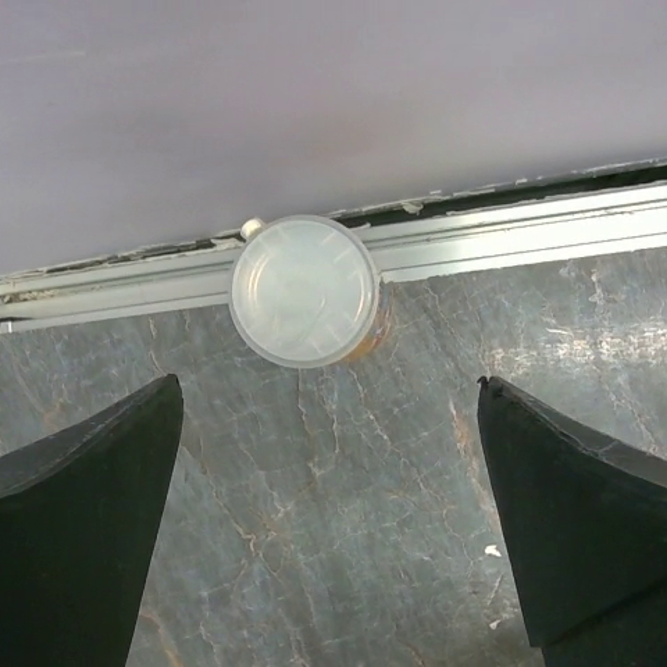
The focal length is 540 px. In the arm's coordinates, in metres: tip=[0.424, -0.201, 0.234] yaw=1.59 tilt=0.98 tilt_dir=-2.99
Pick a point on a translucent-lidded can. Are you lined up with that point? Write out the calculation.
Translucent-lidded can: at (309, 309)
Going straight down, the gripper lands at: (392, 385)
Offset right in the image: about -0.023 m
Offset up in the image: about 0.034 m
Image right, in the arm's axes = (cos(yaw), sin(yaw)) = (cos(1.59), sin(1.59)) = (-0.019, 1.000)
Image up, in the arm's axes = (-sin(yaw), cos(yaw)) = (-1.000, -0.019)
Move = offset right * image right + offset up * image up = -0.023 * (-0.019, 1.000) + 0.034 * (-1.000, -0.019) = (-0.034, -0.024) m
Target = tip + move = (0.424, -0.201) + (-0.034, -0.024) = (0.390, -0.225) m
Distance to move = sqrt((-0.034)^2 + (-0.024)^2) = 0.042 m
Lined up (within 0.02 m)? 0.042 >= 0.02, so no
